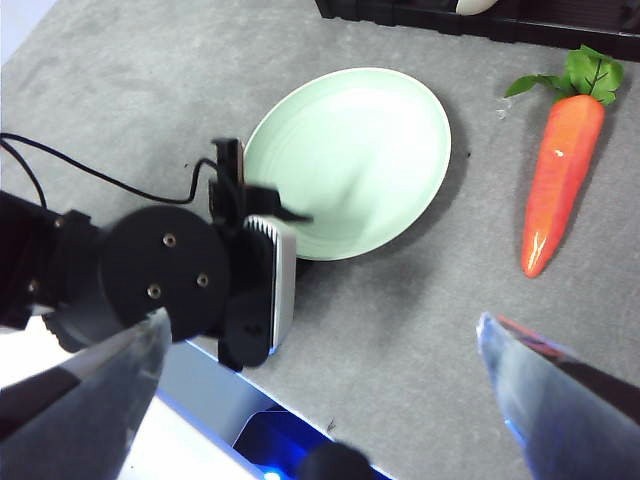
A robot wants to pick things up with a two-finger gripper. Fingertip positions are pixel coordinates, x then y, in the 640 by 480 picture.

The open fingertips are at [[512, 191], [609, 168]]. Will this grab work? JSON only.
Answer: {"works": true}

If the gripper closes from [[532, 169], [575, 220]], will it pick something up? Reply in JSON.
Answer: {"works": false, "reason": "finger_hits_object"}

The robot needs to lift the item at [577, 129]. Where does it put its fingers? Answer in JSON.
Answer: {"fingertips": [[516, 186], [592, 202]]}

